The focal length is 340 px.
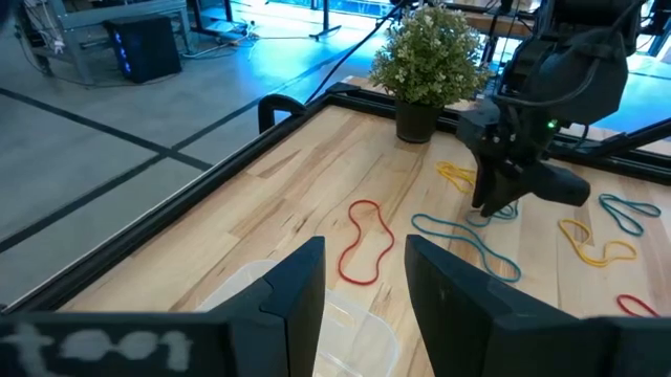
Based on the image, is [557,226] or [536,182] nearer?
[536,182]

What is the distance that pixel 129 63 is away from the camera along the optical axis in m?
3.076

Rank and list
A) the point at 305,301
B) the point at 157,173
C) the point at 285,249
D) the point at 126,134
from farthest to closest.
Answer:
the point at 126,134, the point at 157,173, the point at 285,249, the point at 305,301

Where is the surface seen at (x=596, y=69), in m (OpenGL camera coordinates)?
(0.217, 0.103, -0.282)

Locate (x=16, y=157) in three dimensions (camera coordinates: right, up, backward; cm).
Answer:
(-202.3, 21.9, -211.5)

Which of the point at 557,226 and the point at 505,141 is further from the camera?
the point at 557,226

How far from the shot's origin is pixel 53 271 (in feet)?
4.696

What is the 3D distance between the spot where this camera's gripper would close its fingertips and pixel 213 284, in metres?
0.300

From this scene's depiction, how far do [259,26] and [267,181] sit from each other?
5096 mm

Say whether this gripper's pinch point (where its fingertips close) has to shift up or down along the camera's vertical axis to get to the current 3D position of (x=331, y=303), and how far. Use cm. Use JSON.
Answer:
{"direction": "down", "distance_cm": 9.5}

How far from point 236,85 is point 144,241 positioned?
10.215 feet

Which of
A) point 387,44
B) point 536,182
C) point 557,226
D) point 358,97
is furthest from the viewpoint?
point 358,97

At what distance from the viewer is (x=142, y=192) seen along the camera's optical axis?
1886 millimetres

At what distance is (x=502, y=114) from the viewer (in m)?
0.369

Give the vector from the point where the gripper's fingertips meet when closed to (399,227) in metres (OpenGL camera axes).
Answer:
(0.071, -0.027, -0.334)

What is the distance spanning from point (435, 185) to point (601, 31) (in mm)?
281

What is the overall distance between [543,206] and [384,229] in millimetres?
248

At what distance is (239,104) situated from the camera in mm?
2881

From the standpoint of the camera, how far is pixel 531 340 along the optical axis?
4.9 cm

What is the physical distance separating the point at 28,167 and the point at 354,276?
2.544m

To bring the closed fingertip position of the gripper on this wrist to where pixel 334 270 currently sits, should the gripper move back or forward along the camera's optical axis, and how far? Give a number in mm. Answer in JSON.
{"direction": "forward", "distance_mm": 273}

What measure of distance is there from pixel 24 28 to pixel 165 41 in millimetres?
1348

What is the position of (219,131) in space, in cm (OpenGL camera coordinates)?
(-86.8, 44.9, -249.0)

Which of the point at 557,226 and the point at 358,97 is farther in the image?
the point at 358,97

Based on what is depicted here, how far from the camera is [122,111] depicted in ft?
8.875

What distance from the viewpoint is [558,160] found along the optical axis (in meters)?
0.603

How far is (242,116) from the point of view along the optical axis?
2.698 metres
